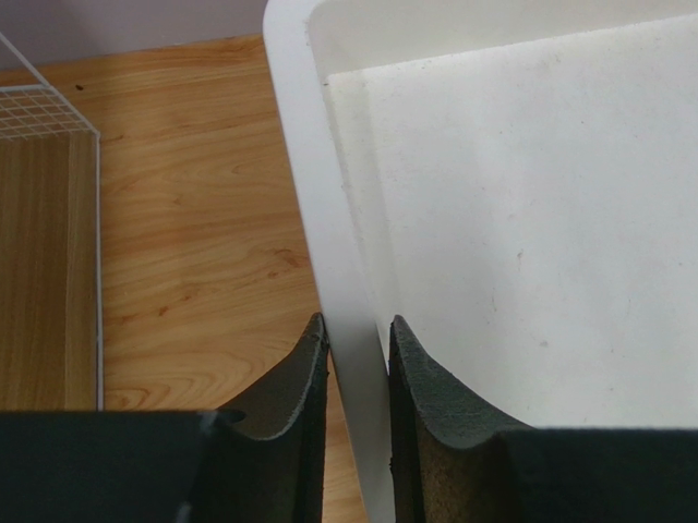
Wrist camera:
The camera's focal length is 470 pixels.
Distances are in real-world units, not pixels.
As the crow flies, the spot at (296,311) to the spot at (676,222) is 29cm.
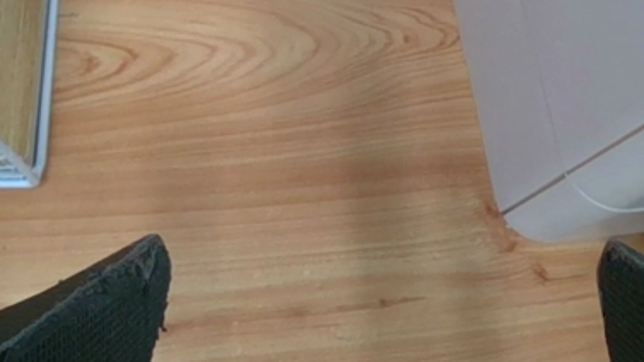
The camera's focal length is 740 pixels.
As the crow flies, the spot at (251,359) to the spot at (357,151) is 10cm.
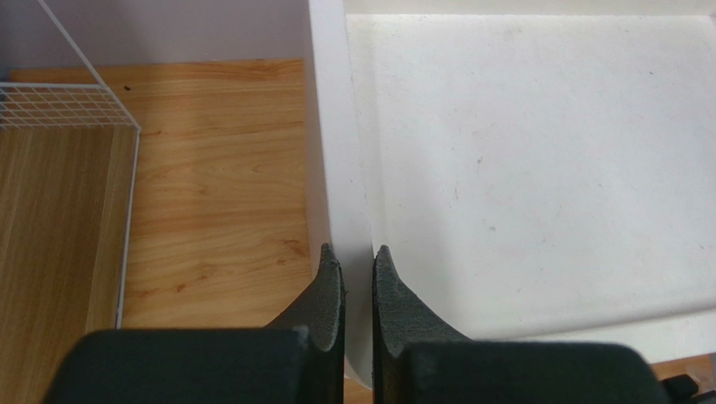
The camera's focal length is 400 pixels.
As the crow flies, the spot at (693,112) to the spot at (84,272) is 48cm.
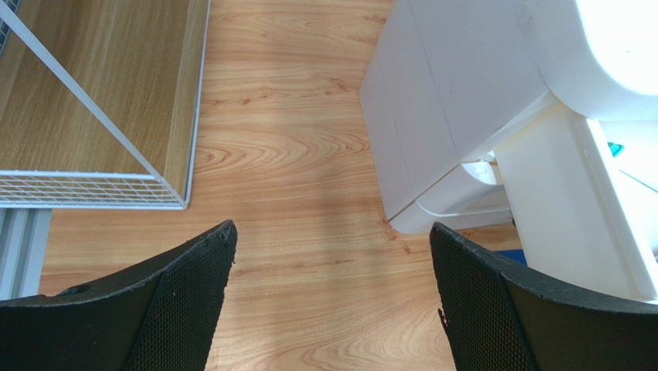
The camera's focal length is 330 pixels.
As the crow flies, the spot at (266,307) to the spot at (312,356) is 6cm.
